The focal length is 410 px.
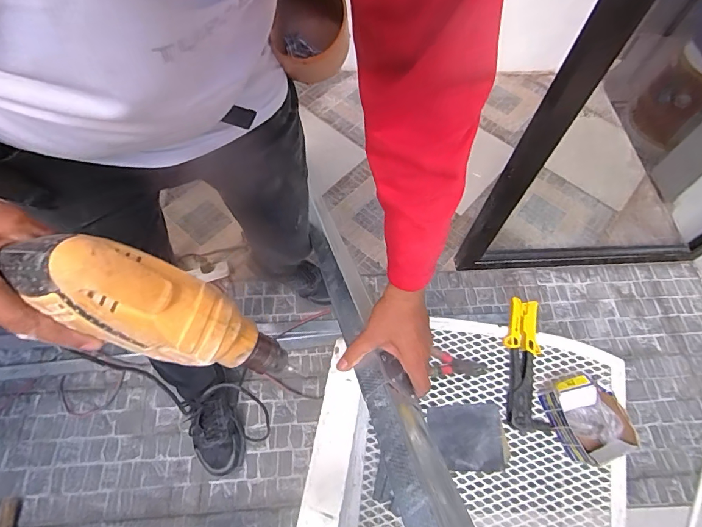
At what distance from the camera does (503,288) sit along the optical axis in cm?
132.2

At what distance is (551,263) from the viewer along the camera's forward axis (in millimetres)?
1379

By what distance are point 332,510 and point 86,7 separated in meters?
0.543

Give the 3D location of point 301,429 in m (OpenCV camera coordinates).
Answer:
(-0.129, 0.431, 1.065)

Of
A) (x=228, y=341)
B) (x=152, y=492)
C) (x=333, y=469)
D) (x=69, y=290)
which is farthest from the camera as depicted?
(x=152, y=492)

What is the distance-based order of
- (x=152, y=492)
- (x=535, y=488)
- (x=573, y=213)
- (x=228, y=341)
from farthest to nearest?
1. (x=573, y=213)
2. (x=152, y=492)
3. (x=535, y=488)
4. (x=228, y=341)

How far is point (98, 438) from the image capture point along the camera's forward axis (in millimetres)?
1030

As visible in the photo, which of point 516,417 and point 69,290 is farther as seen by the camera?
point 516,417

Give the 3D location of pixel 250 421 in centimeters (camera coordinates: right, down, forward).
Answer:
(-25.9, 40.7, 106.0)

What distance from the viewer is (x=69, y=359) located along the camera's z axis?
1107 mm

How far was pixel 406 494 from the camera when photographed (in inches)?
13.66

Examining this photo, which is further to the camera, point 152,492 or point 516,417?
point 152,492

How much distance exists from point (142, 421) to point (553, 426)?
964 millimetres

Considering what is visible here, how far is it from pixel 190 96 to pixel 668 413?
1435 mm

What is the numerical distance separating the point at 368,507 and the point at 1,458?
931mm

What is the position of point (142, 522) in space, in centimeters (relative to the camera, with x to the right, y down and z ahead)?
(-48.3, 59.9, 95.1)

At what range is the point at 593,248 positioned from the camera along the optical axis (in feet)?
4.665

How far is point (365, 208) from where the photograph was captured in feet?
4.638

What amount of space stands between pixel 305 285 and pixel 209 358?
0.918 m

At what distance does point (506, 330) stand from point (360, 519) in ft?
1.486

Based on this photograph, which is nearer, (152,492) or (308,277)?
(152,492)

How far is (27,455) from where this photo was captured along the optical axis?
39.63 inches

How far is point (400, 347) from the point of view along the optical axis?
0.472 m
